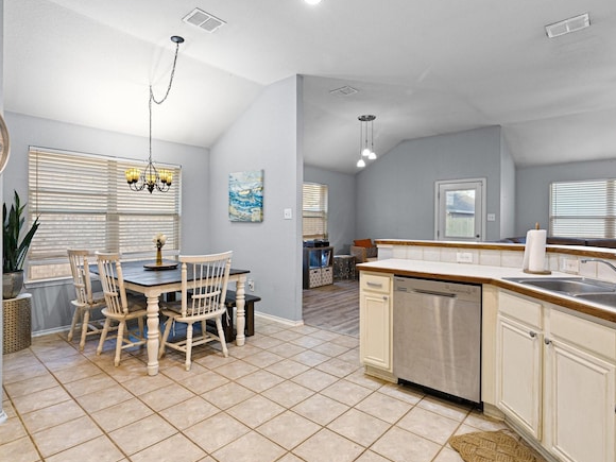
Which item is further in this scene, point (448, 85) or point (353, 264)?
point (353, 264)

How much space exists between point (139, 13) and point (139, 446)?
3.27m

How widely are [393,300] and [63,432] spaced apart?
227cm

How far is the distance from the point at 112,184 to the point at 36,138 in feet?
3.02

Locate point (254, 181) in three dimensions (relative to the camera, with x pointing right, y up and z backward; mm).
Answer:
(-724, 675, -4731)

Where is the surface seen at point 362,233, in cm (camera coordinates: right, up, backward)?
(133, -5, -859)

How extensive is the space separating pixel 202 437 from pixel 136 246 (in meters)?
3.39

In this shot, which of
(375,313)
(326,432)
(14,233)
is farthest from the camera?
(14,233)

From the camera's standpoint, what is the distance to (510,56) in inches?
147

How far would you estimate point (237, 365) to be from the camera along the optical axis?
3098 mm

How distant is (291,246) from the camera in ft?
14.2

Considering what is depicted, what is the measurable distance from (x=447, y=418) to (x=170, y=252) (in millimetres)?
4194

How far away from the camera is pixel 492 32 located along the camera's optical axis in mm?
3231

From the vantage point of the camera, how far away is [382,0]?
277 cm

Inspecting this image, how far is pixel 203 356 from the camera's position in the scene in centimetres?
332

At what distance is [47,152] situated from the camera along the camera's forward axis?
3970mm

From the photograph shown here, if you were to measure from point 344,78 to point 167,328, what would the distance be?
348 centimetres

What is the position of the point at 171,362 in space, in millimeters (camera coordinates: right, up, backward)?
(-1217, -1172, -3165)

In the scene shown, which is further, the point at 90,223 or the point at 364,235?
the point at 364,235

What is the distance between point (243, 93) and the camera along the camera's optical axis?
4599mm

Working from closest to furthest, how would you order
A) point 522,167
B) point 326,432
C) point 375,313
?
1. point 326,432
2. point 375,313
3. point 522,167

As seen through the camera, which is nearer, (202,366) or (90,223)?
(202,366)

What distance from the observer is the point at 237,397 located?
99.8 inches
